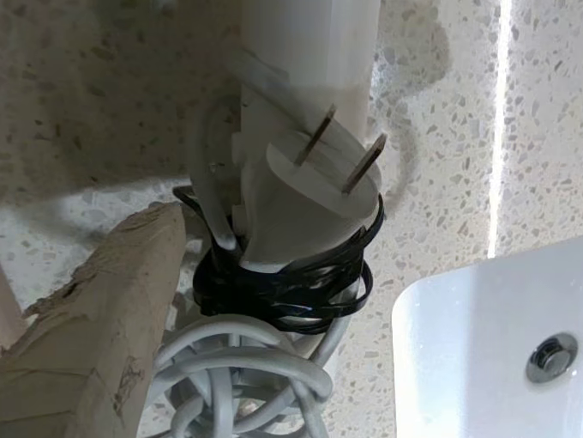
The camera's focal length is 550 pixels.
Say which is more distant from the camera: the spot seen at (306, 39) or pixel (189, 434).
pixel (189, 434)
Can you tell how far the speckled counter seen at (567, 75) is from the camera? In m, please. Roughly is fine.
about 0.22 meters
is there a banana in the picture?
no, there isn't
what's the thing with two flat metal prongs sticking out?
a power plug
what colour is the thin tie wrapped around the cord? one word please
black
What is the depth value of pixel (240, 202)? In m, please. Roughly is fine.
about 0.17 meters
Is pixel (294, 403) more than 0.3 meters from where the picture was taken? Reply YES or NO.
NO
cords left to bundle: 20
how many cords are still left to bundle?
20 cords
